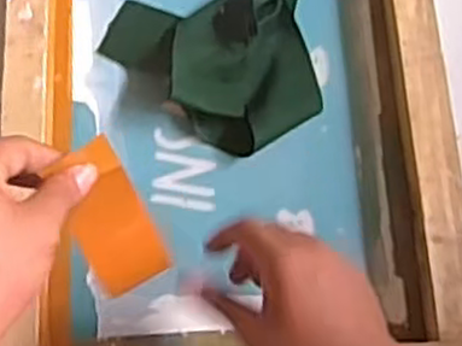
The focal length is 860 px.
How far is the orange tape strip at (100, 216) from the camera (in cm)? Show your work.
Edges: (69, 153), (142, 284)
Physical size ≈ 9.1 cm
Size in pixels = √((142 - 69)² + (284 - 153)²) = 150 px
Depth = focal length · physical size / size in pixels = 860 · 9.1 / 150 = 52.2 cm
